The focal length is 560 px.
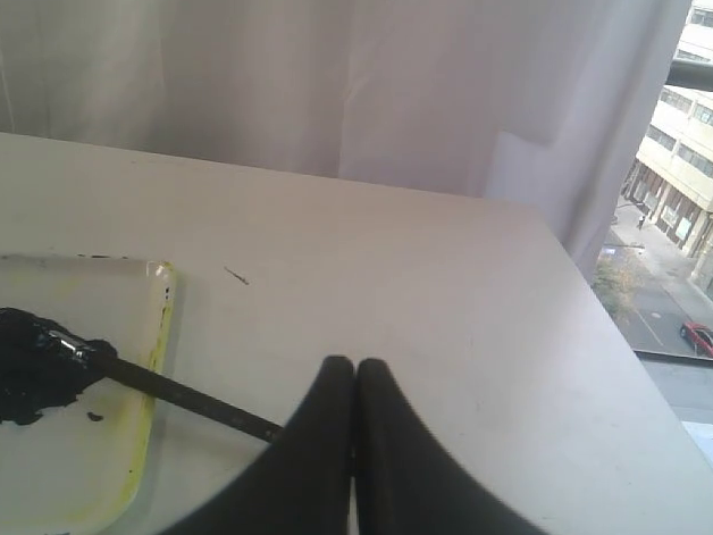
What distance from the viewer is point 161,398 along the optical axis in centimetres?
36.7

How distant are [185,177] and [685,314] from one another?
1.870 meters

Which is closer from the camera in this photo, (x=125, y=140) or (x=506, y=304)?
(x=506, y=304)

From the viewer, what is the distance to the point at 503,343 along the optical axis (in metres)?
0.464

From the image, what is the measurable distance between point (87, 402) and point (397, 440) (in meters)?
0.339

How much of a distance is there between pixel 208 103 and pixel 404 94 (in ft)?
0.827

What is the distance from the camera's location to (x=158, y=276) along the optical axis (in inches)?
19.30

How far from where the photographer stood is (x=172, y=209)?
1.994 ft

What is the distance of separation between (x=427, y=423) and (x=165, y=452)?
0.295 m

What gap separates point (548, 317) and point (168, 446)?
33.6 cm

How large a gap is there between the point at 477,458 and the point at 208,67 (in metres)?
0.705

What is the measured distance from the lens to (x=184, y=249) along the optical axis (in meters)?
0.538

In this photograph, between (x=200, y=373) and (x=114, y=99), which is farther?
(x=114, y=99)

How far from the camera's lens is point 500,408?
0.399 meters

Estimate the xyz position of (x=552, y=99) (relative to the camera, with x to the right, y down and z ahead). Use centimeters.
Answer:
(23.9, -20.5, 68.0)

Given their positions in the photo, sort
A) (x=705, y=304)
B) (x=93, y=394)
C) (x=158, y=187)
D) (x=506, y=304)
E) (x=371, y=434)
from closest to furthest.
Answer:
(x=371, y=434)
(x=93, y=394)
(x=506, y=304)
(x=158, y=187)
(x=705, y=304)

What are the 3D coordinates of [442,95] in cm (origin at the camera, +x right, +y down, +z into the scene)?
(10.6, -21.3, 68.7)

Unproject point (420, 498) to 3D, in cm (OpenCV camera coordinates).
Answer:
(0.7, 2.5, 6.4)

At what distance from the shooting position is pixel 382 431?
0.282 feet

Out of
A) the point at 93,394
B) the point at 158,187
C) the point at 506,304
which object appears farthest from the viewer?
the point at 158,187

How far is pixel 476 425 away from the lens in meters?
0.381

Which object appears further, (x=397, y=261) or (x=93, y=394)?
(x=397, y=261)

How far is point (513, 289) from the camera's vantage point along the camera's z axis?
54.4 centimetres
